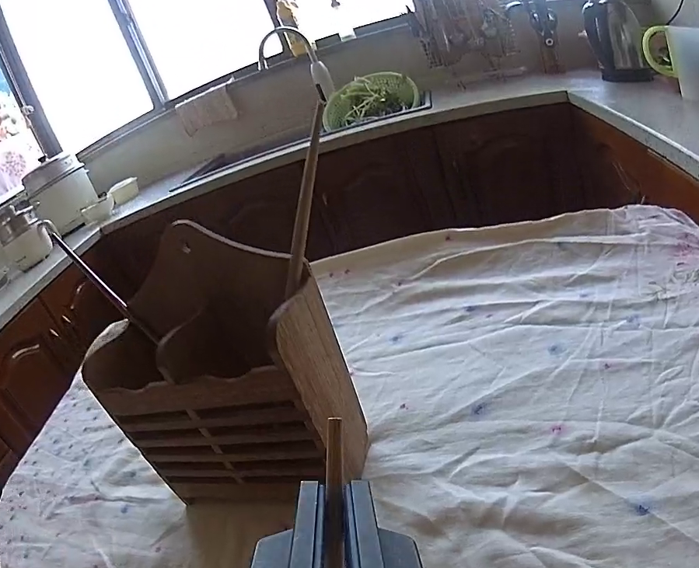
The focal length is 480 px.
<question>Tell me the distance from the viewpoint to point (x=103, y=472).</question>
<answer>0.38m.</answer>
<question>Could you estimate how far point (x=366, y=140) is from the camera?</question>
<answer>1.19m.</answer>
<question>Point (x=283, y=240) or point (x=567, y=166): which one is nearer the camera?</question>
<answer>Point (x=567, y=166).</answer>
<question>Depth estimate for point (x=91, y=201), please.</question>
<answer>1.68m.</answer>
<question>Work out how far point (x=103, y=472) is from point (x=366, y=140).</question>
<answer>1.01m.</answer>
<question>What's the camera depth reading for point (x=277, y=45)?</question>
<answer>1.68m.</answer>
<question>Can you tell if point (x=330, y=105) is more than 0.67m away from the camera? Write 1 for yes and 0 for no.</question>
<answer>1</answer>
